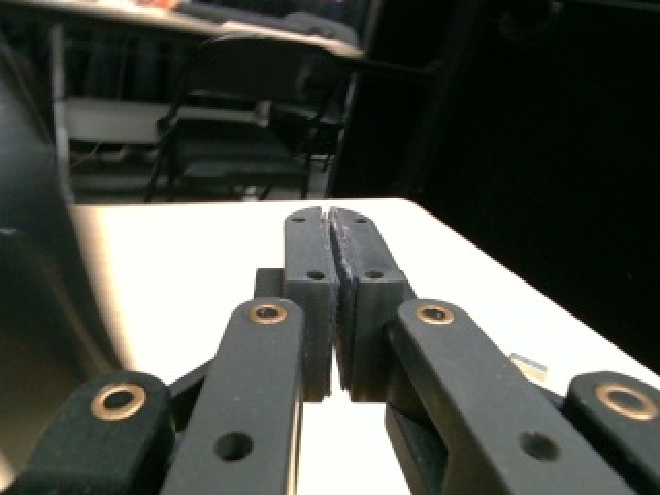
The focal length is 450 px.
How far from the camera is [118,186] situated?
1.832 meters

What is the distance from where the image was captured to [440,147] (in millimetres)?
1489

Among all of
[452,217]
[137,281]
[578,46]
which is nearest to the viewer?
[137,281]

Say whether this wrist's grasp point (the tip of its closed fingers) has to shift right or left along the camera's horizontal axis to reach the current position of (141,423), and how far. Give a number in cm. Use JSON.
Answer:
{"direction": "left", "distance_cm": 2.4}

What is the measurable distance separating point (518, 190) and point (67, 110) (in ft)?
4.941

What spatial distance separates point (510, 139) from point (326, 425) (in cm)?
118.0

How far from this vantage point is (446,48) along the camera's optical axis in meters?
1.358

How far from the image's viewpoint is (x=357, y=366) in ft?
0.286

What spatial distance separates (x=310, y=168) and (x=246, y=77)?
0.344m

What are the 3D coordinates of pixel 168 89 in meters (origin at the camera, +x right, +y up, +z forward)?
(-0.702, 0.683, 1.885)

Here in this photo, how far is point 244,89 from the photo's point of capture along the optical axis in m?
1.176

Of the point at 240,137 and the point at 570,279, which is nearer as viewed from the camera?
the point at 570,279

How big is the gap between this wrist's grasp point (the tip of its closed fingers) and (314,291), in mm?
30

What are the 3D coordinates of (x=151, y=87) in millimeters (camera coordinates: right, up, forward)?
(-763, 683, 1852)

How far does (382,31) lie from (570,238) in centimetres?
84.2

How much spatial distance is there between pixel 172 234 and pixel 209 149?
86.2cm

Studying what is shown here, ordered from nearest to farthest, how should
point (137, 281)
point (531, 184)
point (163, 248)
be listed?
point (137, 281) → point (163, 248) → point (531, 184)

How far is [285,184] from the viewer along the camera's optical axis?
4.406 feet

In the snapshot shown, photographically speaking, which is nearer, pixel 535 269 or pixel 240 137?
pixel 535 269

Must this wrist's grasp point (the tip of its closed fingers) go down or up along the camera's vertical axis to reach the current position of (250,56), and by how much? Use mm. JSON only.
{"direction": "up", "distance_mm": 473}

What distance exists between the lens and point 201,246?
0.467 m

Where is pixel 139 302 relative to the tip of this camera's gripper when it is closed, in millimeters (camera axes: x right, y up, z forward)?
(-164, -45, 258)

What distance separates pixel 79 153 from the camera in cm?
180.3

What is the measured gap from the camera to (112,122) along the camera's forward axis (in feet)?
5.343

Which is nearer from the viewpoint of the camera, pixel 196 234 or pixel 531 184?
pixel 196 234

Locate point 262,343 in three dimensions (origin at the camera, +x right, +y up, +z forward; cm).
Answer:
(-1.0, -1.5, 6.7)

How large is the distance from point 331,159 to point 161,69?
32.26 inches
